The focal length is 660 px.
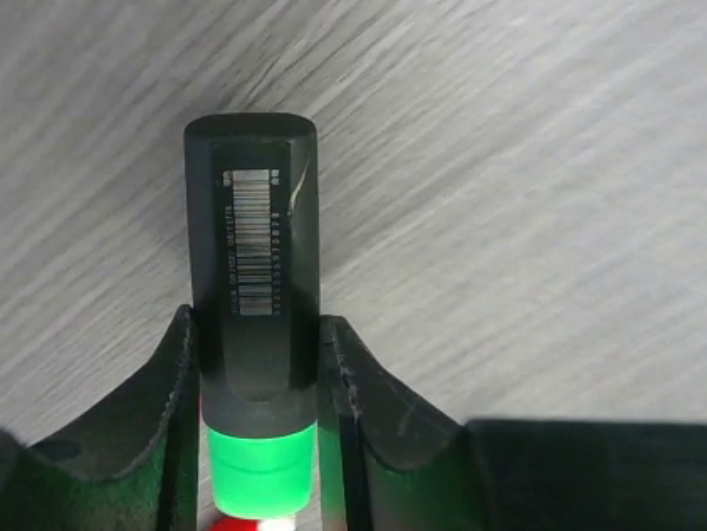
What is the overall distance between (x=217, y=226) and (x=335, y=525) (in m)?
0.054

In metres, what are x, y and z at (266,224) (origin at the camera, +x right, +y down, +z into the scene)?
(-0.016, -0.008, 0.119)

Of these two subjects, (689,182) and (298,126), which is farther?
(689,182)

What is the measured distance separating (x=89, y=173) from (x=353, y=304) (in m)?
0.071

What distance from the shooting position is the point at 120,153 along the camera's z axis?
5.52 inches

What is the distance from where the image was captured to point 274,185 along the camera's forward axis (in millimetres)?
116

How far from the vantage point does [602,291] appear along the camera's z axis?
0.173m

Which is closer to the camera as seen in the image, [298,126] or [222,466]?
[298,126]

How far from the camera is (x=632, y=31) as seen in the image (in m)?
0.135

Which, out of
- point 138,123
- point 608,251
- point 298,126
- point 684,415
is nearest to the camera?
point 298,126

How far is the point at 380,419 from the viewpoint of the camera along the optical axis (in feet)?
0.286

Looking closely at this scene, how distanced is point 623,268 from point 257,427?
0.098m

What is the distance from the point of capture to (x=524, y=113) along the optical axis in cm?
14.3

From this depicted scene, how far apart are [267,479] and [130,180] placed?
72 millimetres

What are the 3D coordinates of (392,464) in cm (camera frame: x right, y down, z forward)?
(0.4, 1.9, 6.4)

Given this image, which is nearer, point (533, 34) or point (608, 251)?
point (533, 34)

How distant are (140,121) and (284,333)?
0.055 metres

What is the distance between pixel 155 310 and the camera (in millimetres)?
165

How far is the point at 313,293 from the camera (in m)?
0.131

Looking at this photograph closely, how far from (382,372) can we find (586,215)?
78 mm

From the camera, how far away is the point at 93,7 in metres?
0.122

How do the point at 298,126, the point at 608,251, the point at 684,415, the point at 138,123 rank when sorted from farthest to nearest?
the point at 684,415
the point at 608,251
the point at 138,123
the point at 298,126

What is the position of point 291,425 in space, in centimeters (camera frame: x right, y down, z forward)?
(-1.3, 3.3, 13.7)
